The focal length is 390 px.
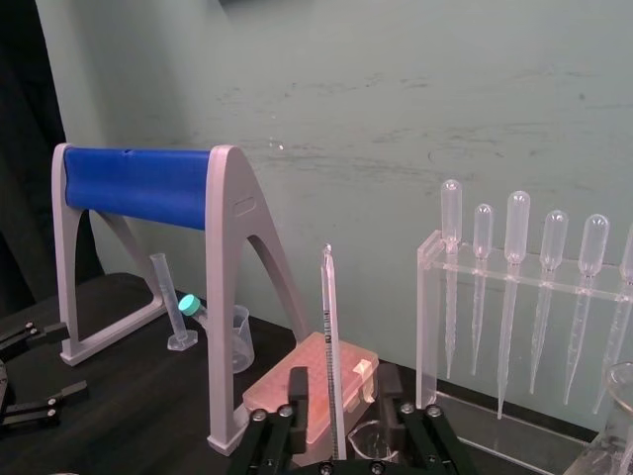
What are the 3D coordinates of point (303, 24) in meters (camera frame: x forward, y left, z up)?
(0.648, 0.029, 0.368)

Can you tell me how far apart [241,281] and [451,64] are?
0.697 meters

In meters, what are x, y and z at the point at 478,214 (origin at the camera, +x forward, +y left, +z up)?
(0.286, -0.116, 0.022)

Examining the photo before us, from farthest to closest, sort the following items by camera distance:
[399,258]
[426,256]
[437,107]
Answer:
[399,258] > [437,107] > [426,256]

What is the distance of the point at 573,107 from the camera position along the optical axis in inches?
18.95

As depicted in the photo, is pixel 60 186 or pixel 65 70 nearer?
pixel 60 186

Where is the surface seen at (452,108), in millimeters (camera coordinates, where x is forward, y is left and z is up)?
(563, -192, 197)

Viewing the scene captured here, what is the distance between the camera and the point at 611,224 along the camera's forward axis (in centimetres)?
50.3

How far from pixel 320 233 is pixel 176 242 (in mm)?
518

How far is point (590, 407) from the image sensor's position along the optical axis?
60.1 cm

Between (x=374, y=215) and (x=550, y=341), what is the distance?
0.346 metres

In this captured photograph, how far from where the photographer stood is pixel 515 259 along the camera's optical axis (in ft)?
0.941

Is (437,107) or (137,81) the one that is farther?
(137,81)

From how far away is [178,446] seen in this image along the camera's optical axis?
1.268 feet

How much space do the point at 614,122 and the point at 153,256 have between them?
23.23 inches

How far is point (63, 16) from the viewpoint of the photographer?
101.7 centimetres

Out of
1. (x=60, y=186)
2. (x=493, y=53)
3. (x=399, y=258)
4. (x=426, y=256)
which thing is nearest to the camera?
(x=426, y=256)

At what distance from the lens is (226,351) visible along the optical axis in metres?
0.346

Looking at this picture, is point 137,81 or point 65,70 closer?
point 137,81

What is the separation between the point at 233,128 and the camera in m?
0.832

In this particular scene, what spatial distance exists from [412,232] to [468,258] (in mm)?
377

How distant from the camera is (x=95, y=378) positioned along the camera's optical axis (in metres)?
0.492

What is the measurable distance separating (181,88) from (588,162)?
80.1 cm
